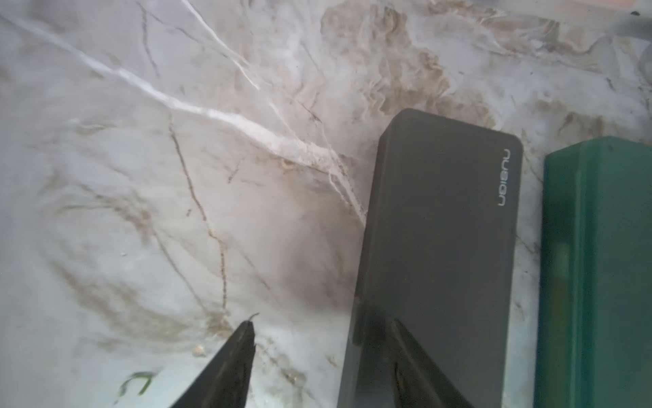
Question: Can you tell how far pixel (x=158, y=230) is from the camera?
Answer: roughly 11.7 centimetres

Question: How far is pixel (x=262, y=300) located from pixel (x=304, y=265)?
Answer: roughly 2.7 centimetres

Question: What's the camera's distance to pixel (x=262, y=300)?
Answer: roughly 11.8 centimetres

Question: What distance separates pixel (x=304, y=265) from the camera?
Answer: roughly 12.2 centimetres

